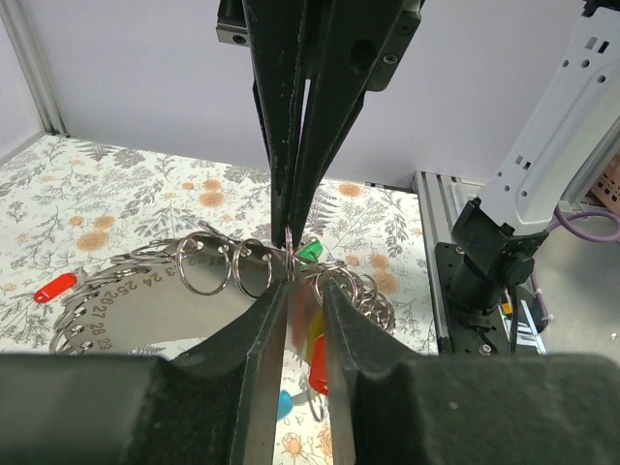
measured depth of the point at column 542, row 166 ... 0.34 m
viewer distance to the point at column 549, row 275 ... 0.56 m
depth to the point at column 26, row 208 ... 0.55 m
range to the point at column 269, row 411 ... 0.09 m
